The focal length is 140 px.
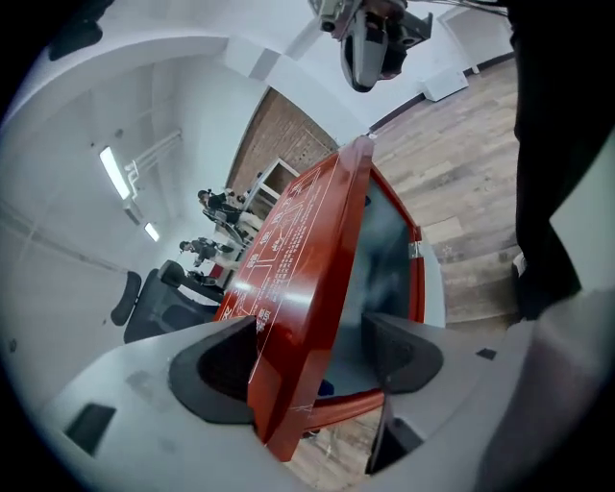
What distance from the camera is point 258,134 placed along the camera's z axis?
1983 millimetres

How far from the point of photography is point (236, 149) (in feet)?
7.101

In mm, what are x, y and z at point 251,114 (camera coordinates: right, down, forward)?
(-881, -1926, 1625)

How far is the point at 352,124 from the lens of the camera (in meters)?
1.450

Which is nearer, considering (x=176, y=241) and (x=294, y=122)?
(x=294, y=122)

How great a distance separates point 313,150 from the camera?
6.803ft

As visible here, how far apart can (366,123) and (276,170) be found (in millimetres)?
1744

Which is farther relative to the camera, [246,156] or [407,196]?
[246,156]

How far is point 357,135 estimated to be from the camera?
60.65 inches

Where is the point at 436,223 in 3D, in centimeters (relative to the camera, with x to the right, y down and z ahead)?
(54.4, -9.5, 51.2)

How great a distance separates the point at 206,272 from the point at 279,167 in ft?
16.043

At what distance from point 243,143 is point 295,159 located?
1017 millimetres

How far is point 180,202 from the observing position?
3.956 meters

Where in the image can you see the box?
(383, 258)

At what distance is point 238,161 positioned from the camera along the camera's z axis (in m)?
2.532

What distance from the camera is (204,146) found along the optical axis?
84.40 inches

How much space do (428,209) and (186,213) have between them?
672.6cm
